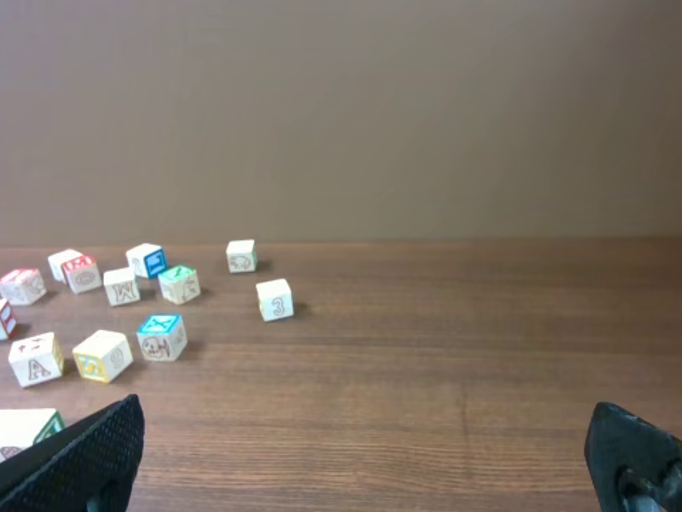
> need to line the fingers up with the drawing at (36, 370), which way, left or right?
left
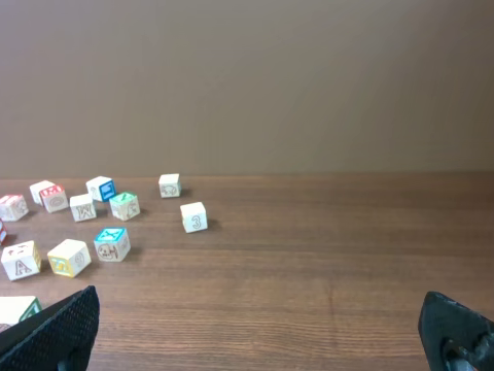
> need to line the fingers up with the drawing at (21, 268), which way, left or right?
left
